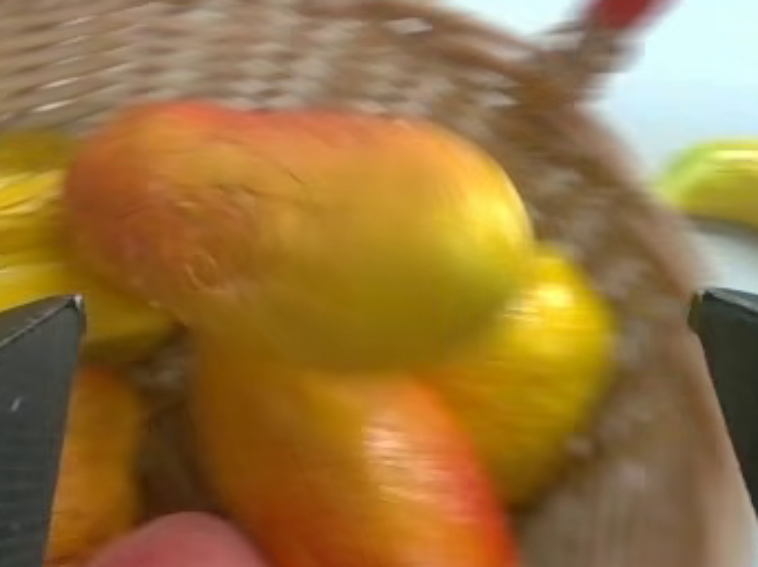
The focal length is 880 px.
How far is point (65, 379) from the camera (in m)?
0.09
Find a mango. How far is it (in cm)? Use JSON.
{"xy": [351, 242], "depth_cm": 16.6}
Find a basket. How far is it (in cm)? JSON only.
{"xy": [60, 27], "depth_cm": 21.1}
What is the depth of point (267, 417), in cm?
19.1
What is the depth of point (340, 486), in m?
0.18
